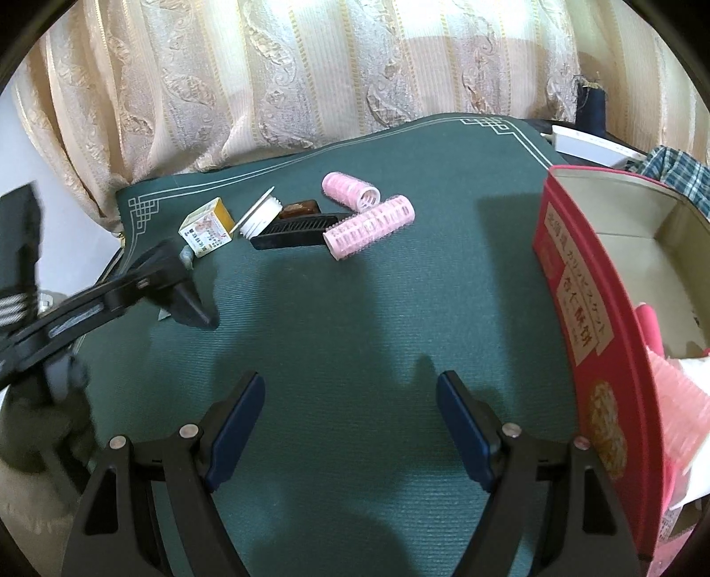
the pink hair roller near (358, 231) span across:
2.3 cm
